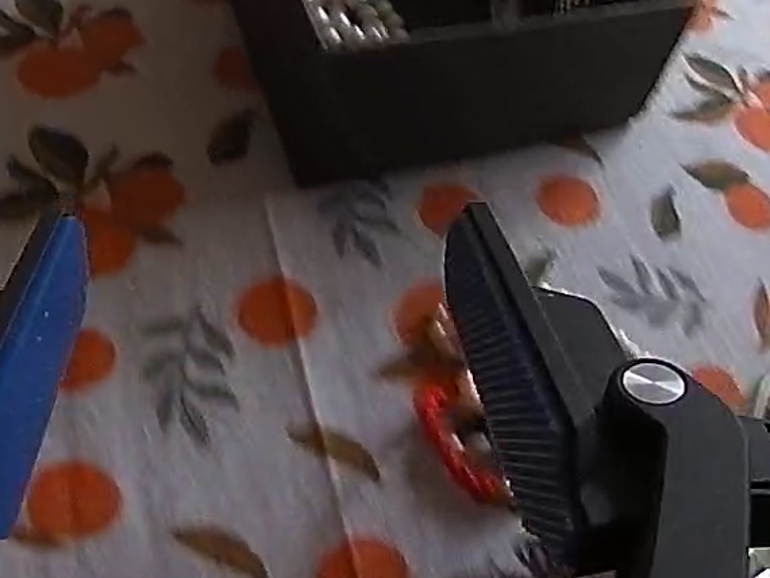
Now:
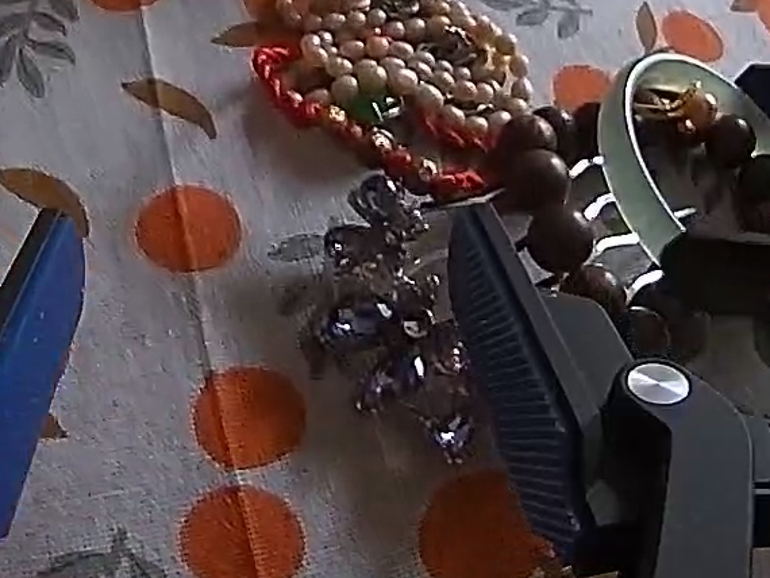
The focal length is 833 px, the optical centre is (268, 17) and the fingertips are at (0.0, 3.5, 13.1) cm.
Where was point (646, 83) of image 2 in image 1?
out of view
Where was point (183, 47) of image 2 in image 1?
[341, 383]
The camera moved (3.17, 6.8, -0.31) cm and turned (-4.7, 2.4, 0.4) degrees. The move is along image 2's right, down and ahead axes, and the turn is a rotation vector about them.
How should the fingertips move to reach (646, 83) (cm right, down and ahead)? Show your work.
In image 1: out of view, so can't triangulate
Depth by eye ~ 18.7 cm
Right of the camera ~ 9.2 cm
Down from the camera ~ 1.6 cm
Offset = (right, down, depth) - fingertips = (9.2, 1.6, 18.7) - (0.0, 3.5, 13.1) = (9.2, -1.9, 5.6) cm
Between the fingers? no
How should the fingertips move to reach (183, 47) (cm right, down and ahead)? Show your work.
In image 1: (341, 383)
Lens distortion: too large to triangulate
Depth by eye ~ 20.3 cm
Right of the camera = (x - centre x) * depth / focal length = (183 - 268) * 20.3 / 833 = -2.1 cm
Down from the camera = (y - centre y) * depth / focal length = (47 - 17) * 20.3 / 833 = 0.7 cm
Offset = (right, down, depth) - fingertips = (-2.1, 0.7, 20.3) - (0.0, 3.5, 13.1) = (-2.1, -2.8, 7.2) cm
Between the fingers? no
